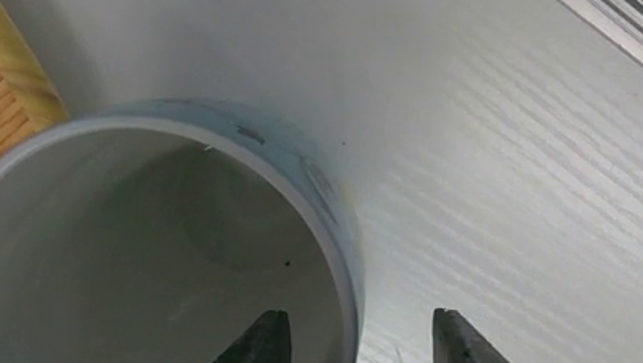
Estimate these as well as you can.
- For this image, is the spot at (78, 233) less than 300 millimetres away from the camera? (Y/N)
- Y
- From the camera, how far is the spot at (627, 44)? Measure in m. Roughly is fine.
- 0.23 metres
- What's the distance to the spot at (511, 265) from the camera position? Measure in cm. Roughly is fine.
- 23 centimetres
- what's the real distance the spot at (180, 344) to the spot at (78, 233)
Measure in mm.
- 46 millimetres
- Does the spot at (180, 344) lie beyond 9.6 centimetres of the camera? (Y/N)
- Y
